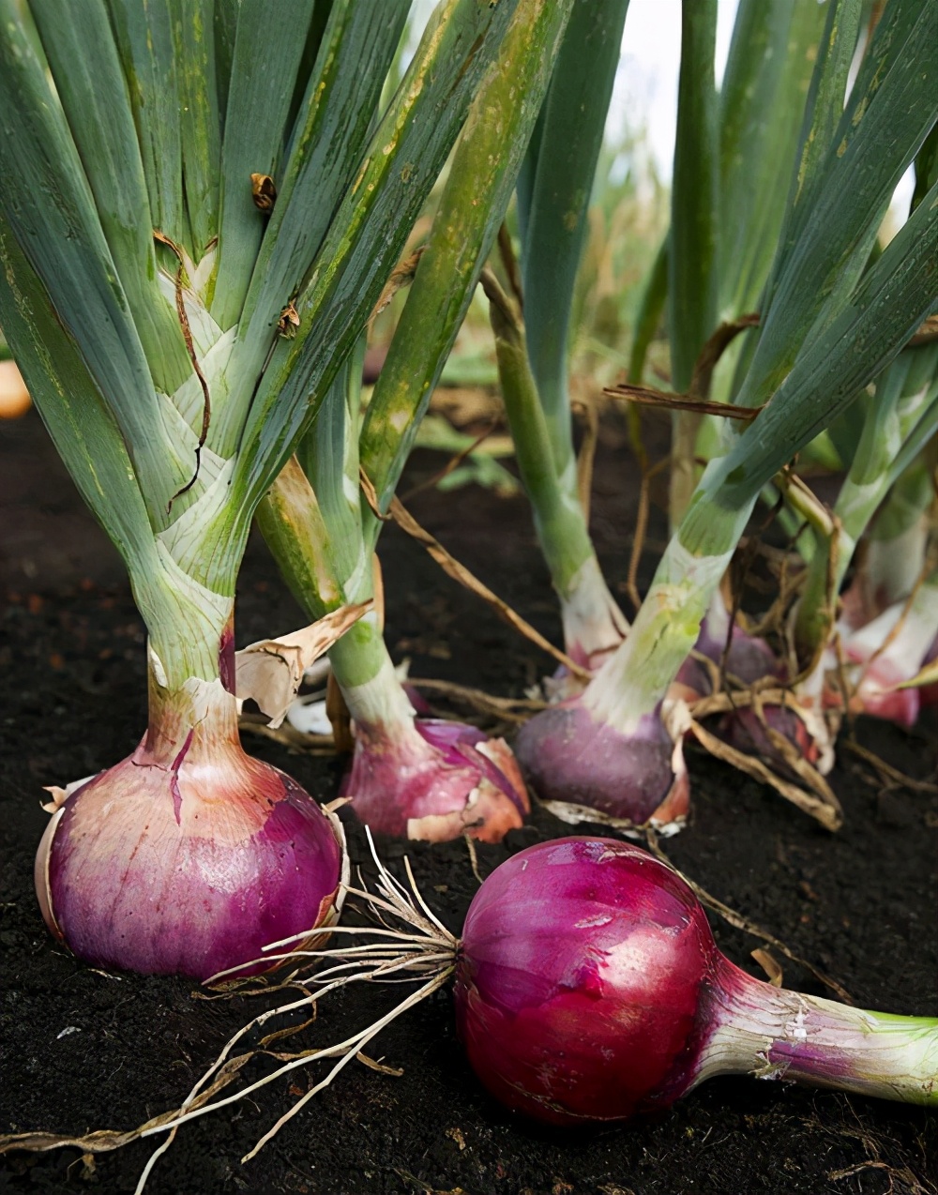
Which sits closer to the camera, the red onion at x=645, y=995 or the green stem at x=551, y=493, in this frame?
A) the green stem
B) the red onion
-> B)
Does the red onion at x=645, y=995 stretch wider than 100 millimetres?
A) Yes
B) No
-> B)
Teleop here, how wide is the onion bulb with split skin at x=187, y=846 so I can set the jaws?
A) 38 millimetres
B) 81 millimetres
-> B)
